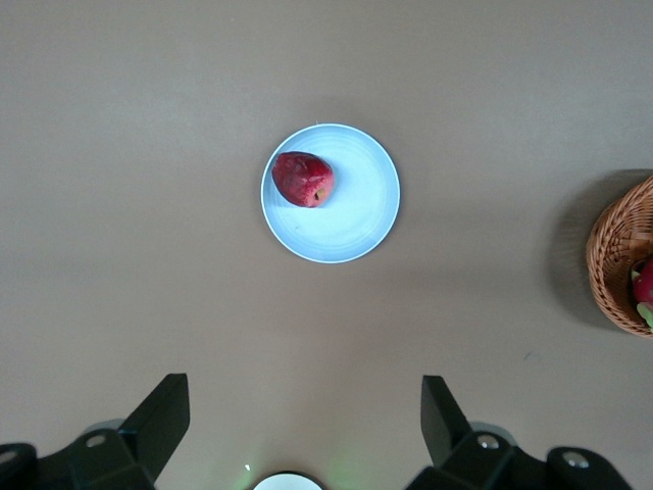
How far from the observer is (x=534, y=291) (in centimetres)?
61.6

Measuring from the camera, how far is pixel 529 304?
0.621m

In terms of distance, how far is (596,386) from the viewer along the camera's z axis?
0.648 m

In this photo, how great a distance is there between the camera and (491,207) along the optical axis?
0.589m

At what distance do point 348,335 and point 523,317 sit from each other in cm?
28.1

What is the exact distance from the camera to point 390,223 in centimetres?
57.3

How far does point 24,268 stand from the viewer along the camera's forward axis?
62.9cm

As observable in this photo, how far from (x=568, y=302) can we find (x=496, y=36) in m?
0.413

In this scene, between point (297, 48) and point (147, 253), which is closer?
point (297, 48)

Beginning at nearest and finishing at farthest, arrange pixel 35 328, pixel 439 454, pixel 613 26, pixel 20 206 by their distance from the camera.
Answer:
1. pixel 439 454
2. pixel 613 26
3. pixel 20 206
4. pixel 35 328

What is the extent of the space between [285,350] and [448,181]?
37.0 centimetres

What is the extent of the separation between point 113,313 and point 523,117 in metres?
0.700

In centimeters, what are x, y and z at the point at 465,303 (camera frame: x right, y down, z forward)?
(21.5, 8.6, 62.3)

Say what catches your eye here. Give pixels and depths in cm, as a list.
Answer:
- apple [302,179]: 51.1 cm

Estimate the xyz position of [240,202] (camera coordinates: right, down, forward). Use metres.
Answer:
(-0.135, -0.071, 0.597)

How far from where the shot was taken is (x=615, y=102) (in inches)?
21.79

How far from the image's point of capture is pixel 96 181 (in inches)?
23.44

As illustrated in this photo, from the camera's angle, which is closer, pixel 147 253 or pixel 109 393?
pixel 147 253
